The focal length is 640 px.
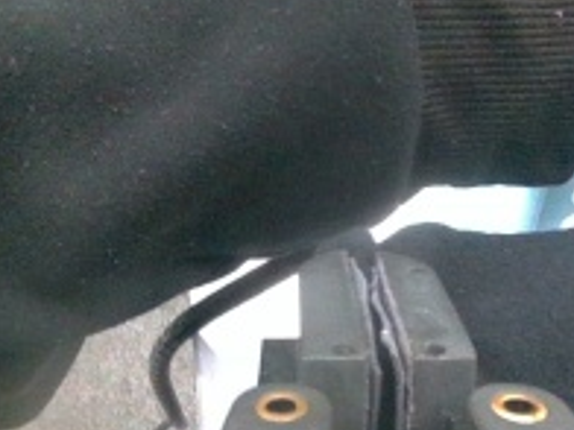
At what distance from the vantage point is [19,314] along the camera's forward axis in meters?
0.139

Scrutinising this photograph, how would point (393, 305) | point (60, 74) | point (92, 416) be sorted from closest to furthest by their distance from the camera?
point (393, 305) → point (60, 74) → point (92, 416)

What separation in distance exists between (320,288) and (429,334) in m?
0.025

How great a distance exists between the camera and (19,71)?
0.126 meters

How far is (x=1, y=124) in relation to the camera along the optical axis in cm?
12.8

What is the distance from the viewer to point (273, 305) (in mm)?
293

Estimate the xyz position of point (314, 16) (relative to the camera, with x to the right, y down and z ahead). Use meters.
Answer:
(0.006, -0.040, 0.130)

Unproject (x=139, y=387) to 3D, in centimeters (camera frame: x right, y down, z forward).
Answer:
(-25.5, 30.0, 108.4)

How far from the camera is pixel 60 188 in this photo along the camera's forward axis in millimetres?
131

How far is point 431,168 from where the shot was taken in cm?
15.2

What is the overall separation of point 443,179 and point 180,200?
66mm

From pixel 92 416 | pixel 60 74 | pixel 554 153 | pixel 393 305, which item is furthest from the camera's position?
pixel 92 416

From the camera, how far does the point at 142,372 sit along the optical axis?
1.109 metres

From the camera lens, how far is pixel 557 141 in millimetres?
150

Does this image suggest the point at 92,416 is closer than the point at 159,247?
No

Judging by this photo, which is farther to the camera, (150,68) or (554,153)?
(554,153)

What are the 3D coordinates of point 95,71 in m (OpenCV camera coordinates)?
(-0.038, -0.028, 0.129)

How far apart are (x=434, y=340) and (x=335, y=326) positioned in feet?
0.046

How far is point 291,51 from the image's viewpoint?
0.425 ft

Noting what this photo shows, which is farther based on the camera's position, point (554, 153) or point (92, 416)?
point (92, 416)

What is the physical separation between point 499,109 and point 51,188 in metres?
0.098

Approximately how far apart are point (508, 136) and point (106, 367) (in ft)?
3.546
